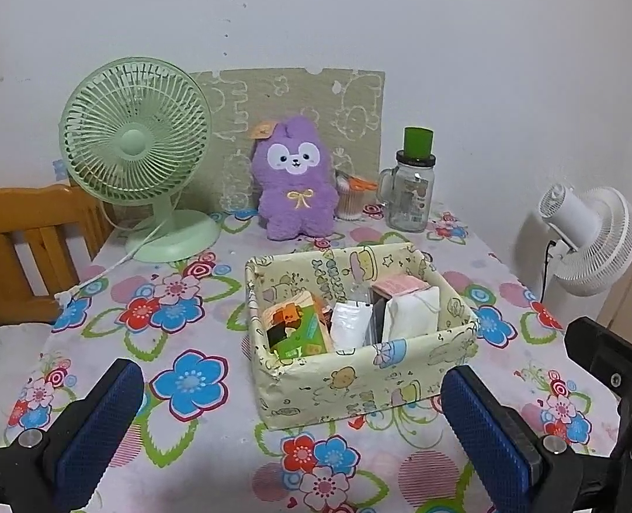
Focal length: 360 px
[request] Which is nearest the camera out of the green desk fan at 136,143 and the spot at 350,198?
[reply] the green desk fan
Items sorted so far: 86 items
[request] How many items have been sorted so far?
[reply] So far, 86 items have been sorted.
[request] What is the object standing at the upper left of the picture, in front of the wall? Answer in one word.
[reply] Fan
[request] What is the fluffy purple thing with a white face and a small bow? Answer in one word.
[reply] Plush
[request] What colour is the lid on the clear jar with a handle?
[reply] The lid on the jar is green.
